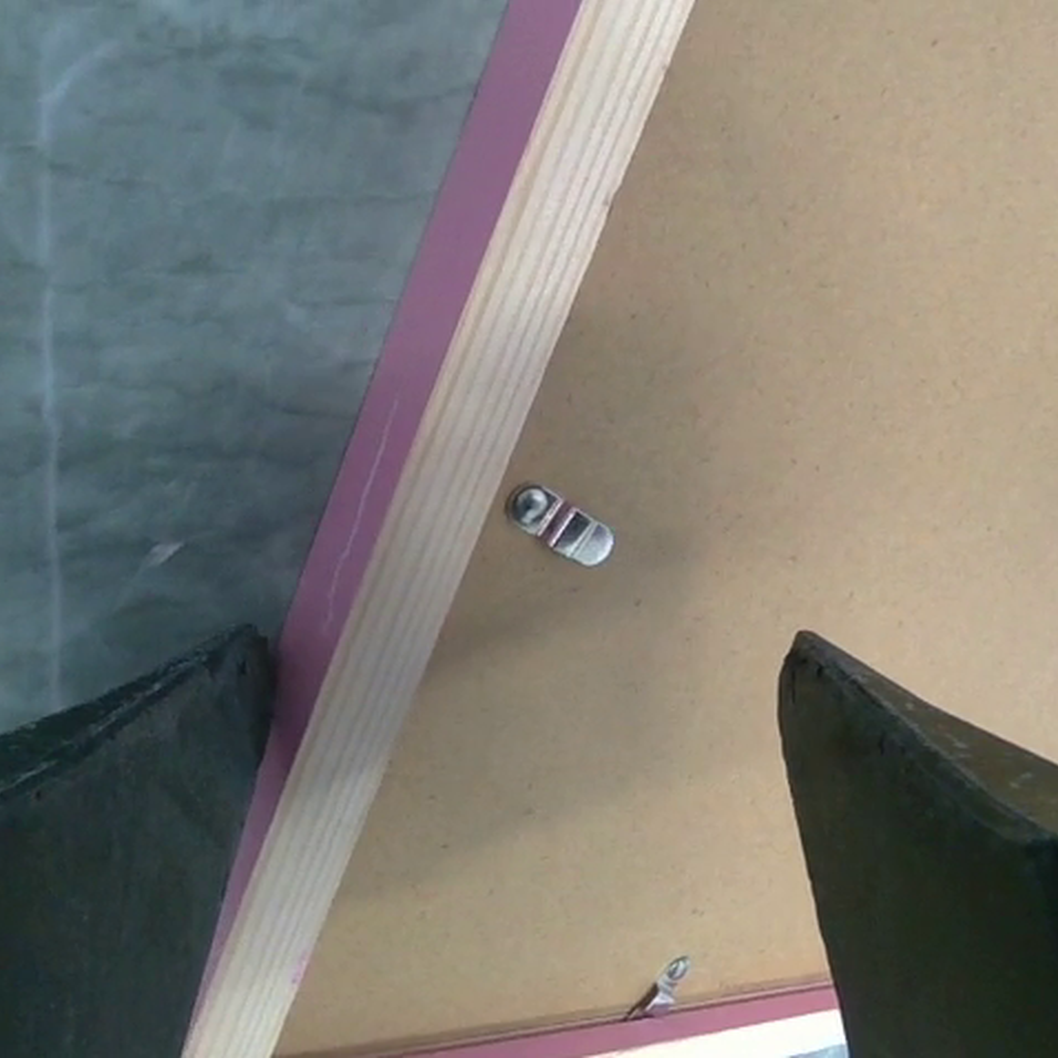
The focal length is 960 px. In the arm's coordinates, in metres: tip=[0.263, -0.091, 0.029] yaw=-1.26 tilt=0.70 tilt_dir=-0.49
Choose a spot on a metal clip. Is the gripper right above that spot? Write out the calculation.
Metal clip: pixel (545, 516)
Spot straight below the gripper: (465, 593)
Gap right in the picture ≈ 0.015 m
Gap up in the picture ≈ 0.012 m
Picture right, in the arm's axes = (cos(yaw), sin(yaw)) = (cos(-1.26), sin(-1.26)) = (0.306, -0.952)
Picture up, in the arm's axes = (-sin(yaw), cos(yaw)) = (0.952, 0.306)
Move = gap right × picture right + gap up × picture up = 0.015 × (0.306, -0.952) + 0.012 × (0.952, 0.306) = (0.016, -0.011) m
Target = tip + move = (0.263, -0.091) + (0.016, -0.011) = (0.279, -0.102) m
Distance to move = √(0.016² + (-0.011)²) = 0.019 m
Lined up (within 0.02 m)? 0.019 < 0.02, so yes
